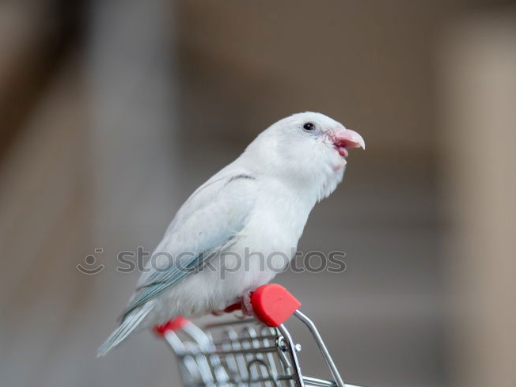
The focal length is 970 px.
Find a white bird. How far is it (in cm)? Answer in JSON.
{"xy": [239, 223], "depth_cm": 33.7}
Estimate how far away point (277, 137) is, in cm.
34.7
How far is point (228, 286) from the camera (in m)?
0.337
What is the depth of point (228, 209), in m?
0.338
